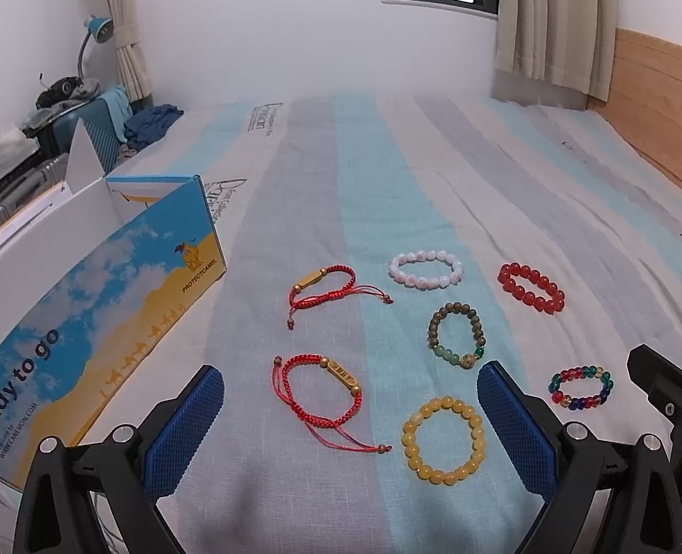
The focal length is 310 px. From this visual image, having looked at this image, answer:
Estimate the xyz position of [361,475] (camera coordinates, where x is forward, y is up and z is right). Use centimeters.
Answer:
(18.1, -13.3, 1.3)

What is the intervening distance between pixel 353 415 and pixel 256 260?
0.219m

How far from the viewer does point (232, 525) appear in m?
0.146

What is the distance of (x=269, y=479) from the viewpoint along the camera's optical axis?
0.176m

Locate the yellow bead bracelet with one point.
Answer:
(443, 440)

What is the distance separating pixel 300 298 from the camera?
1.011 feet

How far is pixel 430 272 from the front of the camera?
33.2cm

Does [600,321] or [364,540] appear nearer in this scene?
[364,540]

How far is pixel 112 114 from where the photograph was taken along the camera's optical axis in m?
0.791

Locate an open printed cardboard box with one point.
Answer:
(82, 305)

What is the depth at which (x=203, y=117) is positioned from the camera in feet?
3.157

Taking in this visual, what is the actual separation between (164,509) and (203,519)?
1.24 inches

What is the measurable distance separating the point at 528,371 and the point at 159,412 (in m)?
0.273

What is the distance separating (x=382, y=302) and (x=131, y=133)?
1143 mm

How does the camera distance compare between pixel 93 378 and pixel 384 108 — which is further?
pixel 384 108

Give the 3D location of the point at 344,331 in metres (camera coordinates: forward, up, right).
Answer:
(0.276, -0.048, 0.003)

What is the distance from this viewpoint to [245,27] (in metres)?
0.859

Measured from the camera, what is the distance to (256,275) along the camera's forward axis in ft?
1.113

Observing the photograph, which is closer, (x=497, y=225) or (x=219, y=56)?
(x=497, y=225)
